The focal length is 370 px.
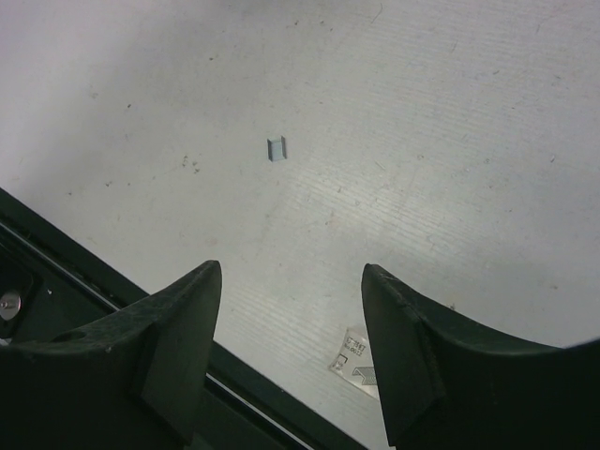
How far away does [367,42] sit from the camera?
0.952 ft

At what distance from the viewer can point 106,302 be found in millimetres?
334

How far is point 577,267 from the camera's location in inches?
8.58

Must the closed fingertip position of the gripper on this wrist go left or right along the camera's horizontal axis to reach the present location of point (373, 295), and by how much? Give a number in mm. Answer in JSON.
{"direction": "right", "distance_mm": 29}

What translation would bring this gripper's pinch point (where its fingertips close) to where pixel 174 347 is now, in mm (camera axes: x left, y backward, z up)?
(29, 55, -13)

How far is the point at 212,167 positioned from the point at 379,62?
0.526 ft

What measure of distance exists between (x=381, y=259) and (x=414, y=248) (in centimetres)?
2.4

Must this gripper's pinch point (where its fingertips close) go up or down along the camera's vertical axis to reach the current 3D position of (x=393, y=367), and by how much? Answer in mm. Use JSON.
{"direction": "down", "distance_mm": 22}

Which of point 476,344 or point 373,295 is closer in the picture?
point 476,344

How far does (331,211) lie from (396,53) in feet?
0.43

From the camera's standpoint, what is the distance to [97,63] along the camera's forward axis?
15.45 inches

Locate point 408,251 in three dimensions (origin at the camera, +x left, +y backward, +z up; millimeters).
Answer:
(-75, -252, -19)

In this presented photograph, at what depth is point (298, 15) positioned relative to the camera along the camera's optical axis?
0.32 meters

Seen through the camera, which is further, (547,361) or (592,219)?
(592,219)

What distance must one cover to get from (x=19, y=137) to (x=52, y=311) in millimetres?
211

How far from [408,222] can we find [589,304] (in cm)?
11.3

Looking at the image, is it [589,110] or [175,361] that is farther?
[589,110]

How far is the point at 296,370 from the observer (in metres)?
0.26

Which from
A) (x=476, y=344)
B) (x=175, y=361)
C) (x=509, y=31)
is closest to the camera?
(x=476, y=344)

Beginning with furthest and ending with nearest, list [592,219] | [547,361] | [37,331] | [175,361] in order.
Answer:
[37,331] → [592,219] → [175,361] → [547,361]

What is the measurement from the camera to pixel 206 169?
12.61 inches

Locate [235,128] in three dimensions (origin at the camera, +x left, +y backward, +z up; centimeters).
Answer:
(5.4, -31.8, 8.2)

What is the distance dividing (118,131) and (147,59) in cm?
7.9

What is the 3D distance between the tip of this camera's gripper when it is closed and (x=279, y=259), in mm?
134

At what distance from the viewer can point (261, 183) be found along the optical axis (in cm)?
30.0

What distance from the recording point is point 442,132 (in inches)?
10.17

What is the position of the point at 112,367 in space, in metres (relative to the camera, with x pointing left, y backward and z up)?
(0.032, -0.062, -0.024)
